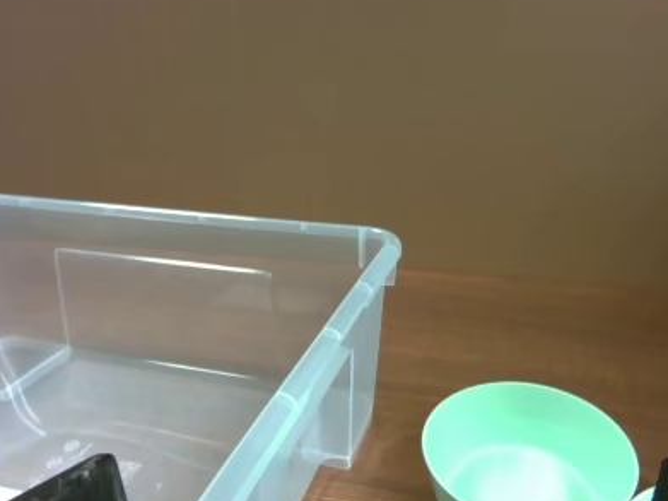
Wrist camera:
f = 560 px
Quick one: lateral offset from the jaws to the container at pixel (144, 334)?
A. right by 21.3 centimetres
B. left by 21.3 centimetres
B

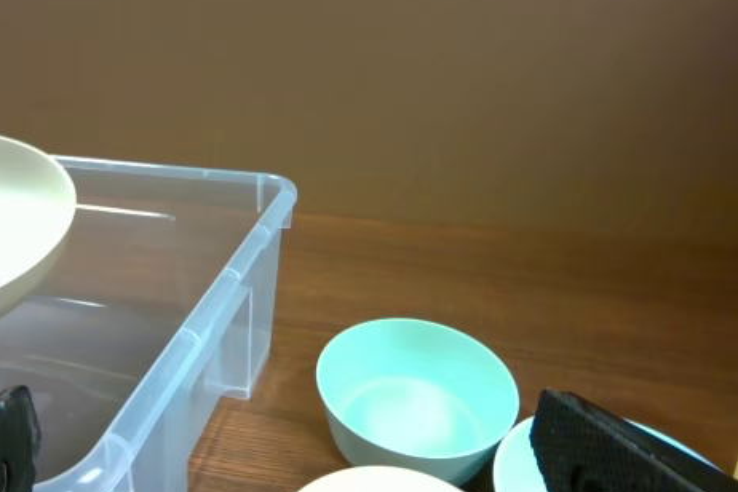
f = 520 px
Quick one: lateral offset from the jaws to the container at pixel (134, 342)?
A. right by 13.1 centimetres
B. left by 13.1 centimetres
B

